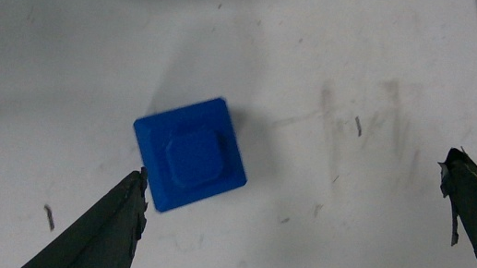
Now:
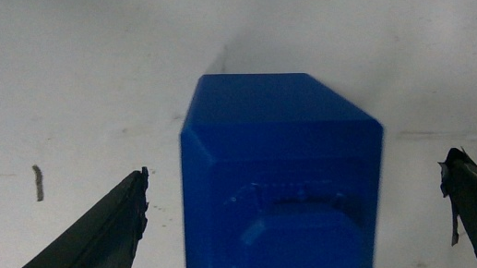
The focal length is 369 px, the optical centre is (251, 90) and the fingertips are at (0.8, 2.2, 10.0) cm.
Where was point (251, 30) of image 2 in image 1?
[164, 87]
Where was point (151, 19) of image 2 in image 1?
[104, 95]
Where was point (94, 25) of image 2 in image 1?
[68, 109]
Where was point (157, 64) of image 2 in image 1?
[113, 120]
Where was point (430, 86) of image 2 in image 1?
[282, 90]
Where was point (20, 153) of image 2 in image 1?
[34, 200]
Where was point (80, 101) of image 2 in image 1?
[68, 155]
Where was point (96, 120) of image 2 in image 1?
[81, 164]
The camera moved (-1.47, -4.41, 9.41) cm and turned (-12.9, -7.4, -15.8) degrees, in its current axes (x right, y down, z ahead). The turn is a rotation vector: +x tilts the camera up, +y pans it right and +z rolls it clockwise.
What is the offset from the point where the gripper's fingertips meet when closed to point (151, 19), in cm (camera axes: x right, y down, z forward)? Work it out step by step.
In image 1: (104, 95)
Lens distortion: small
Corrected for the turn = (104, 95) rotated by (12.9, 7.4, 15.8) degrees = (168, -21)
Disparity in y = -21 - 19 = -40 px
Pixels from centre = -21 - 90 = -111 px
Depth = (focal length × move down - pixels from centre × move ahead) / disparity = (369 × (-4.41) - (-111) × 9.41) / (-40) = (-1627.29 - (-1044.51)) / (-40) = -582.78 / (-40) = 14.6 cm
Right of the camera = (x - centre x) × depth / focal length = (151 - 251) × 14.6 / 369 = -4.0 cm
Down from the camera = (y - centre y) × depth / focal length = (19 - 90) × 14.6 / 369 = -2.8 cm
Offset = (right, down, depth) - fingertips = (-4.0, -2.8, 14.6) - (0.8, 2.2, 10.0) = (-4.8, -5.0, 4.6) cm
Is that point where the fingertips would close? no
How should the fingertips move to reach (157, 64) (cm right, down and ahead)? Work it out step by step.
In image 1: (113, 120)
Lens distortion: small
Corrected for the turn = (113, 120) rotated by (12.9, 7.4, 15.8) degrees = (171, 6)
Disparity in y = 6 - 64 = -58 px
Pixels from centre = 6 - 90 = -84 px
Depth = (focal length × move down - pixels from centre × move ahead) / disparity = (369 × (-4.41) - (-84) × 9.41) / (-58) = (-1627.29 - (-790.44)) / (-58) = -836.85 / (-58) = 14.4 cm
Right of the camera = (x - centre x) × depth / focal length = (157 - 251) × 14.4 / 369 = -3.7 cm
Down from the camera = (y - centre y) × depth / focal length = (64 - 90) × 14.4 / 369 = -1.0 cm
Offset = (right, down, depth) - fingertips = (-3.7, -1.0, 14.4) - (0.8, 2.2, 10.0) = (-4.5, -3.2, 4.4) cm
Is that point where the fingertips would close? no
